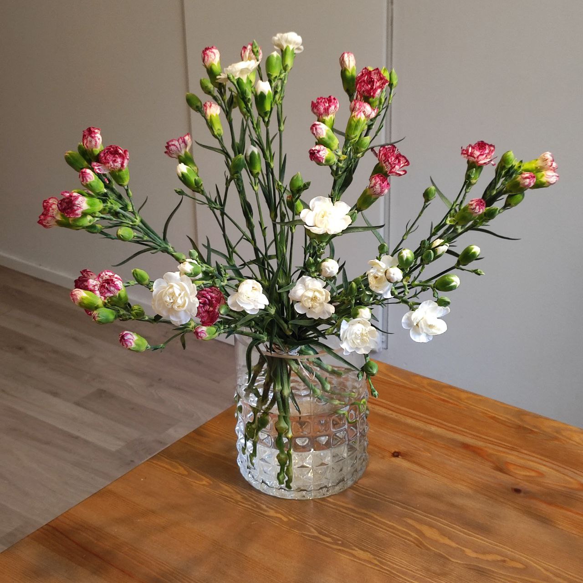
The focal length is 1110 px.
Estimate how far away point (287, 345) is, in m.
1.104
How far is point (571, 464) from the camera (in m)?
1.234
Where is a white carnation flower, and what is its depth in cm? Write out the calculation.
Location: (175, 298)
Opposite edges: (164, 274), (186, 322)
Span in pixels = √((186 − 164)² + (322 − 274)²) = 53 px
Actual span ≈ 4.7 cm
Depth = focal length × actual span ÷ span in pixels = 1110 × 4.7 ÷ 53 = 98.4 cm
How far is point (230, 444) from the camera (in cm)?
129.1
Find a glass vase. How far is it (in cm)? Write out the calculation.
Location: (308, 429)
Opposite edges: (246, 337), (332, 493)
Span in pixels = √((332 − 246)² + (493 − 337)²) = 178 px
Actual span ≈ 18.7 cm
Depth = focal length × actual span ÷ span in pixels = 1110 × 18.7 ÷ 178 = 116.6 cm
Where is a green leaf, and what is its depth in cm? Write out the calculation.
Location: (495, 234)
Opposite edges: (471, 229), (519, 240)
Span in pixels = √((519 − 471)² + (240 − 229)²) = 49 px
Actual span ≈ 4.4 cm
Depth = focal length × actual span ÷ span in pixels = 1110 × 4.4 ÷ 49 = 99.7 cm
